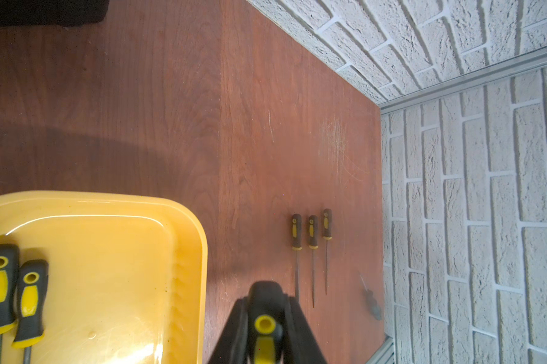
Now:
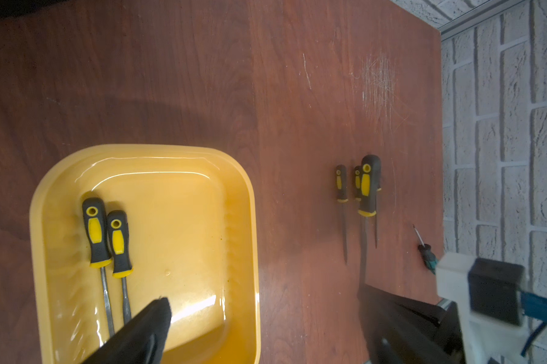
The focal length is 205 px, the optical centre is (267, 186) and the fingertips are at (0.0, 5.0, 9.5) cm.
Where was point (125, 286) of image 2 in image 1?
[28, 358]
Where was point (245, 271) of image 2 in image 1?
[189, 331]
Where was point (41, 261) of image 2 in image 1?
out of view
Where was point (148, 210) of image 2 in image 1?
[80, 259]
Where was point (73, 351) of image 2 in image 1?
out of view
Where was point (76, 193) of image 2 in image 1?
out of view
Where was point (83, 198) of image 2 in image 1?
out of view
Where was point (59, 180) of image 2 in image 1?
out of view
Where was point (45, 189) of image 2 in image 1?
out of view
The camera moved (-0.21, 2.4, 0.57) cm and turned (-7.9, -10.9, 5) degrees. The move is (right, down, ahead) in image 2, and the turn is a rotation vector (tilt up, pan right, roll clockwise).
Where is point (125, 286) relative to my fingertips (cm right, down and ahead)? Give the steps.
In image 1: (28, 358)
Lens distortion: small
With the camera's turn undone = (28, 358) rotated by (7.9, 10.9, -5) degrees = (130, 307)
Disparity in y = 307 - 286 = 21 px
Pixels from centre = 307 - 186 = 121 px
Depth = (focal length * move down - pixels from centre * move ahead) / disparity = (205 * 2.4 - 121 * 0.57) / 21 = (492 - 68.97) / 21 = 423.03 / 21 = 20.1 cm
Right of the camera ~ -14.0 cm
Down from the camera ~ 9.2 cm
Offset = (right, down, depth) - fingertips = (-14.0, 9.2, 20.1) - (0.0, 5.0, 9.5) = (-14.0, 4.2, 10.6) cm
Between the fingers? no
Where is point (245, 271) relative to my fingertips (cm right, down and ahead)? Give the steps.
In image 1: (189, 331)
Lens distortion: small, but non-square pixels can throw off triangulation
Depth ~ 23.5 cm
Right of the camera ~ -2.5 cm
Down from the camera ~ 9.1 cm
Offset = (right, down, depth) - fingertips = (-2.5, 9.1, 23.5) - (0.0, 5.0, 9.5) = (-2.5, 4.1, 14.0) cm
Between the fingers? no
